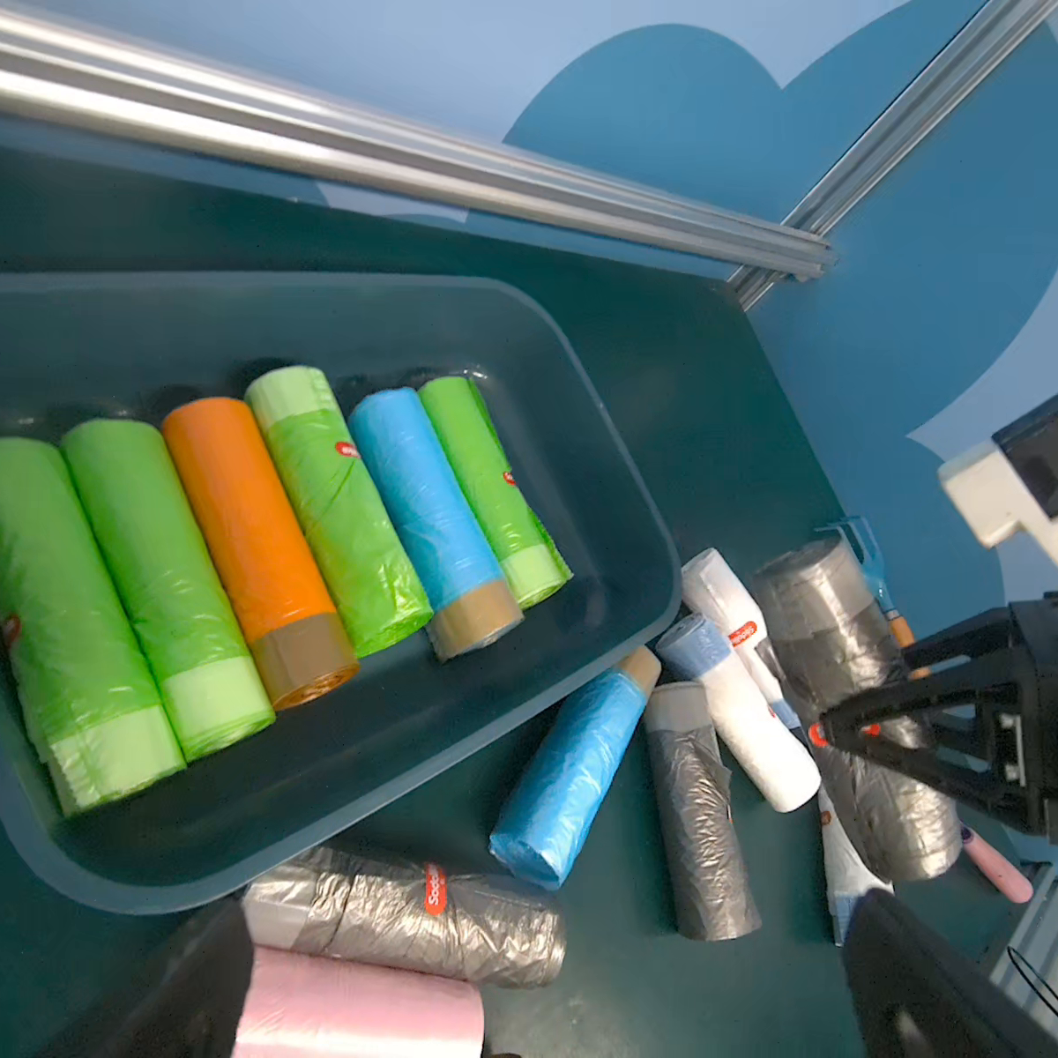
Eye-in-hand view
Of the two sideways gaps around the grey roll at 692,777, is the gap to the left border the smaller one? no
If the bright green roll at 451,398 shifted slightly left in the frame, would the horizontal distance between the bright green roll at 451,398 and the grey roll at 692,777 shrink? no
